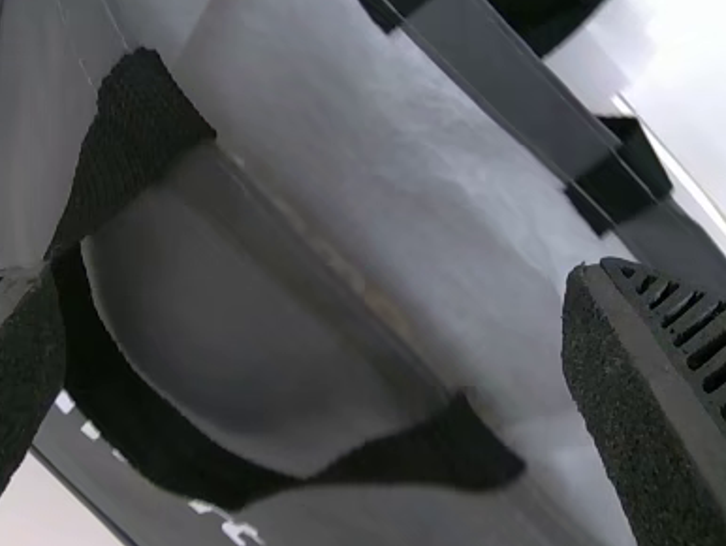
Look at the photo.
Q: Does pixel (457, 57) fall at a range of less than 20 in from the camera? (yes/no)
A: Yes.
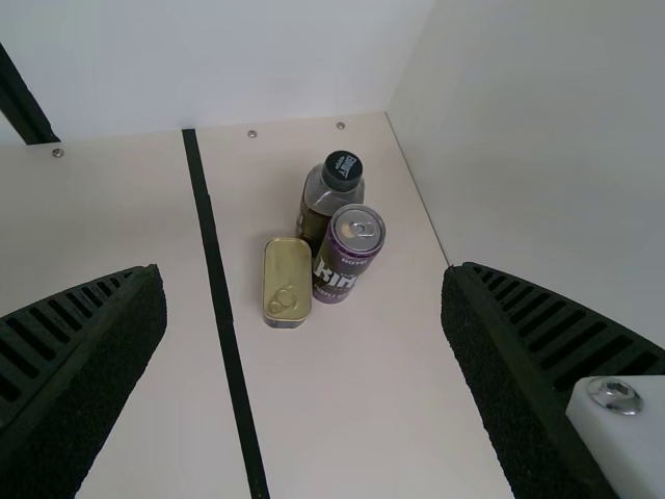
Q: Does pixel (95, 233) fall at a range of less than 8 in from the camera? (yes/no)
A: No.
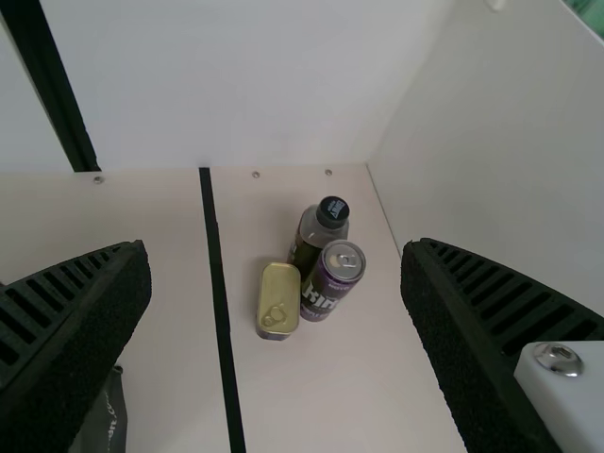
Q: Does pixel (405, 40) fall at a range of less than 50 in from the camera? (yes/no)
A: Yes.
